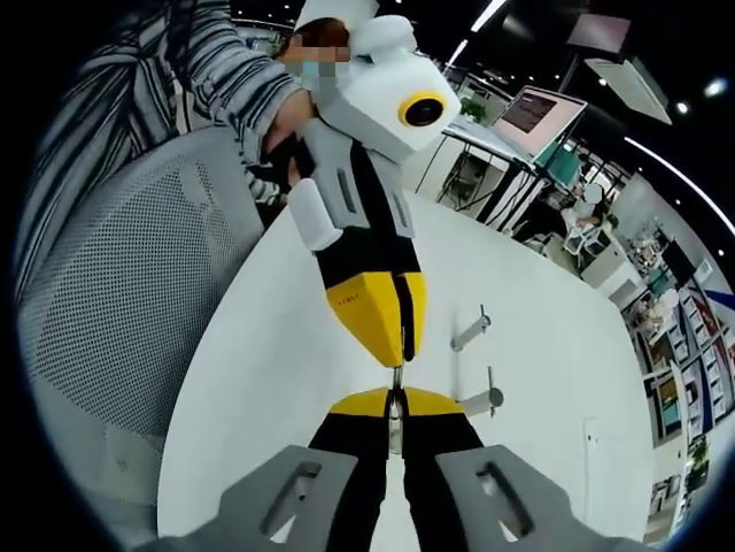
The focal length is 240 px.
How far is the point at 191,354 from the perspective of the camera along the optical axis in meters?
0.20

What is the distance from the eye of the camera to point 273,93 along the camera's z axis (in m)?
0.11

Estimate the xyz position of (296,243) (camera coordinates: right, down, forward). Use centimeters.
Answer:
(-11.3, -5.0, 30.5)

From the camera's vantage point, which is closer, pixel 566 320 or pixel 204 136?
pixel 204 136

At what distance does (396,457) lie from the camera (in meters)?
0.18

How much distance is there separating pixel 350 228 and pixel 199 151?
224 mm

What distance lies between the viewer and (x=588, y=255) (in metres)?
2.53

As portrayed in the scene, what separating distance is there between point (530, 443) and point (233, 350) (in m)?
0.37

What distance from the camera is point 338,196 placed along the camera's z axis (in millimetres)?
104

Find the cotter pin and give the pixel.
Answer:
(396, 377)

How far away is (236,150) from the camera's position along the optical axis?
0.23 m

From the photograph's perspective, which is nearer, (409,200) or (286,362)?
(286,362)

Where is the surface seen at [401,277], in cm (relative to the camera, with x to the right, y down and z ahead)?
(1.0, -0.2, 13.0)

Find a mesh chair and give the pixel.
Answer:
(128, 299)

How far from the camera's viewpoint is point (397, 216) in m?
0.14

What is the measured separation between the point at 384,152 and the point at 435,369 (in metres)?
0.22

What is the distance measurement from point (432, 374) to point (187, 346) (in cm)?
27.3

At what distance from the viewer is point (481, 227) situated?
0.52m

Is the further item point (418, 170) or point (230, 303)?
point (418, 170)
